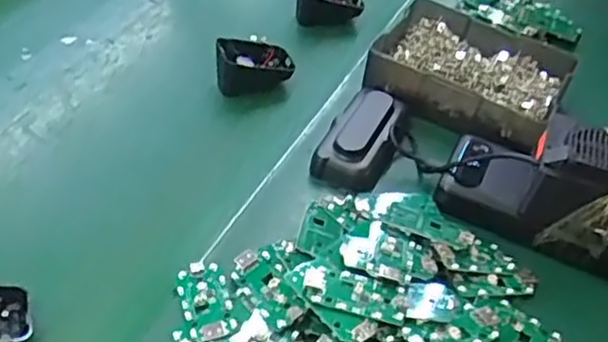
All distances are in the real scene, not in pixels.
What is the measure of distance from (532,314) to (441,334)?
0.271 feet

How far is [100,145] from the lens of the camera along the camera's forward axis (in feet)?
1.820

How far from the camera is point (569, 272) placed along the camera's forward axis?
1.598ft

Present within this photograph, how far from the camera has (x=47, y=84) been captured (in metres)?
0.589

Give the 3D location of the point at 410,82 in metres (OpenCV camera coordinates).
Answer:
(0.089, -0.074, 0.572)

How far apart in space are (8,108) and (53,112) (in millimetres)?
37

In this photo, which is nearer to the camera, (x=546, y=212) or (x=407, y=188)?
(x=546, y=212)

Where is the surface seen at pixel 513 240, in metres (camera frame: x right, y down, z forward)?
(0.155, 0.052, 0.501)

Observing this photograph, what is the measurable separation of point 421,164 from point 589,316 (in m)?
0.163

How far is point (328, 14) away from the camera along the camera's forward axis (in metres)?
0.689

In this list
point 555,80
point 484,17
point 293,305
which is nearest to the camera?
point 293,305

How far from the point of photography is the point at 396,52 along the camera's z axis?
62.8 centimetres

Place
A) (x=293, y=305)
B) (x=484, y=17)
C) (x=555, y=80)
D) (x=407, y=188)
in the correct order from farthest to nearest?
(x=484, y=17), (x=555, y=80), (x=407, y=188), (x=293, y=305)

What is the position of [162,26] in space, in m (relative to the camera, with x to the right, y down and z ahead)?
(-0.144, -0.145, 0.677)

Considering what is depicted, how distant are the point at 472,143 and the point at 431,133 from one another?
57mm

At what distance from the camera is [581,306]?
0.463 meters

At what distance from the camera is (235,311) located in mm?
417

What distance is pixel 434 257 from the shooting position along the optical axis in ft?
1.494

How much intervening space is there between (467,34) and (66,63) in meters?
0.375

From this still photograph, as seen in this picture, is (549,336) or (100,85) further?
(100,85)

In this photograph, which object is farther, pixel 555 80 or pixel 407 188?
pixel 555 80

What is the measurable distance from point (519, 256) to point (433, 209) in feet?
0.226

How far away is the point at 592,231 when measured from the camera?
0.461 metres
